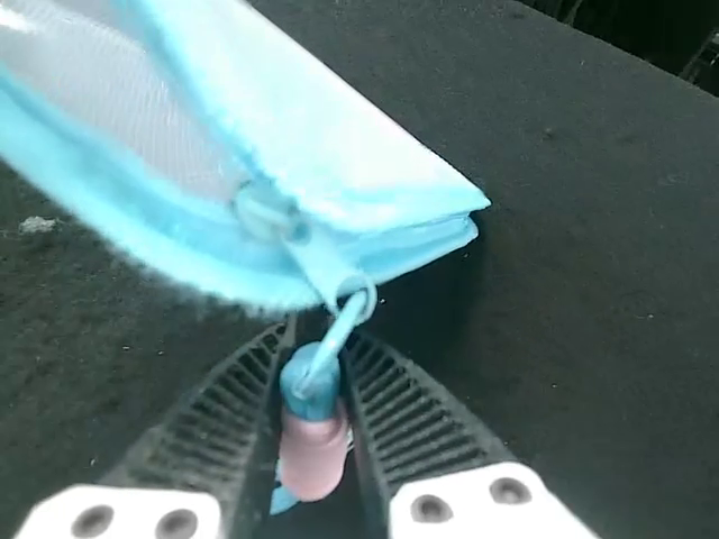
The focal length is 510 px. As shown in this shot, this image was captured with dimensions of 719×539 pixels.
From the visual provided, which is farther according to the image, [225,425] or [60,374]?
[60,374]

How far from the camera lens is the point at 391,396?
102 mm

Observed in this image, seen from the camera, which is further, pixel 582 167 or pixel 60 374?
pixel 582 167

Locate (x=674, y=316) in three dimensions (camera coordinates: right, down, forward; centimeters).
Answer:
(15.7, 2.5, 25.0)

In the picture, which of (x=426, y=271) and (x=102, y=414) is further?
(x=426, y=271)

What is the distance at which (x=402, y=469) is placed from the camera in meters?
0.086

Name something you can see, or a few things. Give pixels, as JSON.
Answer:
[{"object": "slider", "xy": [266, 209]}]

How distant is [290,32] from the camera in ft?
1.109

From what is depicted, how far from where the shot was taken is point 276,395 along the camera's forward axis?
0.109 metres

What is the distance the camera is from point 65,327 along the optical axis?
0.676ft

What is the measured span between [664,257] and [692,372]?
0.065m

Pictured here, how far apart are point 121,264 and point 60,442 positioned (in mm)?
77

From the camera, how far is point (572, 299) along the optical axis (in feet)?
0.811

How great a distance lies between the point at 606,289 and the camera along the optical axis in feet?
0.831

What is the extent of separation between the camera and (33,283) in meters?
0.214

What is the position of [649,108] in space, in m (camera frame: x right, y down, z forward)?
(0.199, -0.105, 0.342)

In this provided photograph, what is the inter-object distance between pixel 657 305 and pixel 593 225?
0.171 ft

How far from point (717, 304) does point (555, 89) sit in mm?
167
